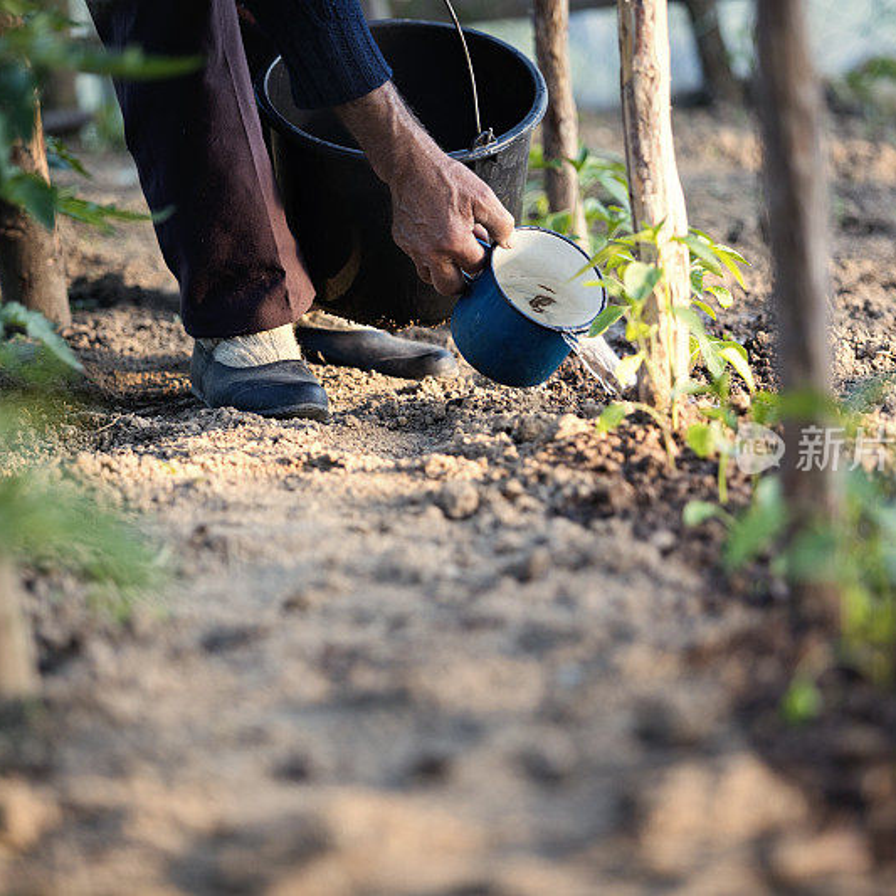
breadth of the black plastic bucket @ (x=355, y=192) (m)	0.28
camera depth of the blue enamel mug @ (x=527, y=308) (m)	1.57
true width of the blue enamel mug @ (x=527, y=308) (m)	0.10
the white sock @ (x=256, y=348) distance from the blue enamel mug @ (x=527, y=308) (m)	0.26
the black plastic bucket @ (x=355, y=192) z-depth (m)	1.67
